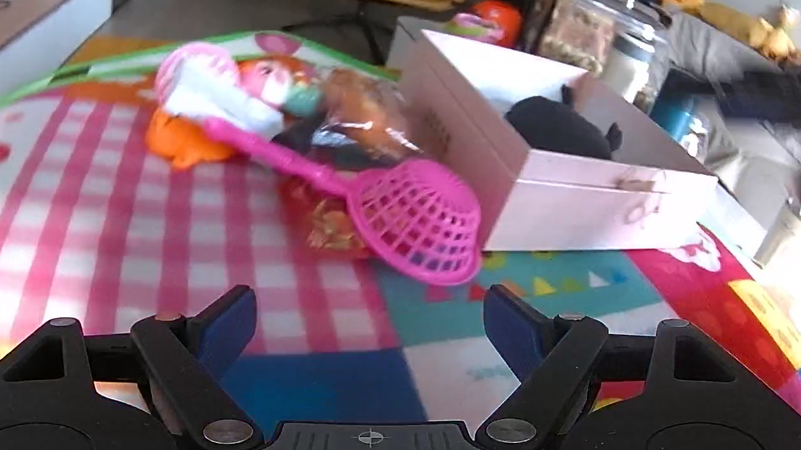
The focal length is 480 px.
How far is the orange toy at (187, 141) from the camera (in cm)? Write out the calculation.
Actual span ≈ 2.8 cm
Edges: (171, 166), (198, 126)
Apparent span = √((198 − 171)² + (166 − 126)²) = 48 px
Depth = focal length × actual span ÷ apparent span = 480 × 2.8 ÷ 48 = 28.0 cm
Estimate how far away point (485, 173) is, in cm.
27.2
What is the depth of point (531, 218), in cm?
26.3
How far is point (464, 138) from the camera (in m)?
0.297
